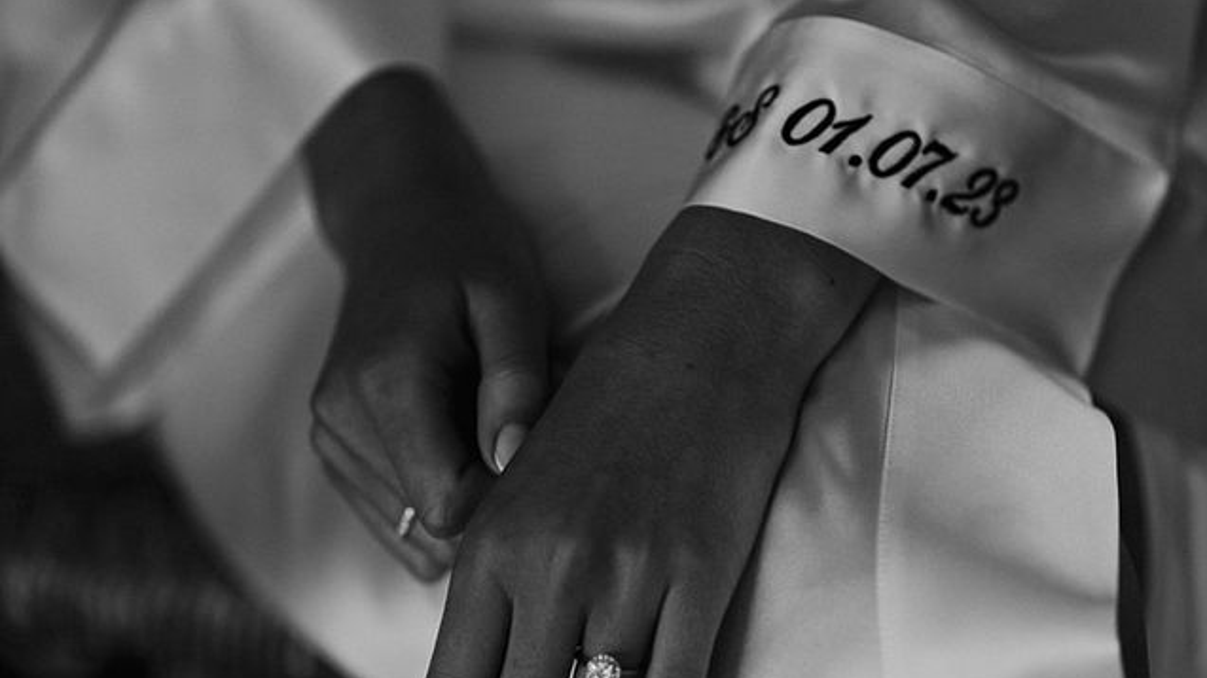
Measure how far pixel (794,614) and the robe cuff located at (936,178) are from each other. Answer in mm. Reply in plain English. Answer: Going straight from pixel (794,614) to the robe cuff located at (936,178) covers 128 millimetres.
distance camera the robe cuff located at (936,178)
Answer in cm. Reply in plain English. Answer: Looking through the camera, the robe cuff located at (936,178) is about 66.9 centimetres away.
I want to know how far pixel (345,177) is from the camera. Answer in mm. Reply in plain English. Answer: The z-distance from the camera to pixel (345,177) is 762 millimetres.
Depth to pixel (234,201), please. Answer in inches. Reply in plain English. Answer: The camera is separated from pixel (234,201) by 31.6 inches.
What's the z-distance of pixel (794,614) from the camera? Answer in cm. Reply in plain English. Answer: The distance from the camera to pixel (794,614) is 62.4 centimetres.
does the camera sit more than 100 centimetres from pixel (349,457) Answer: No.
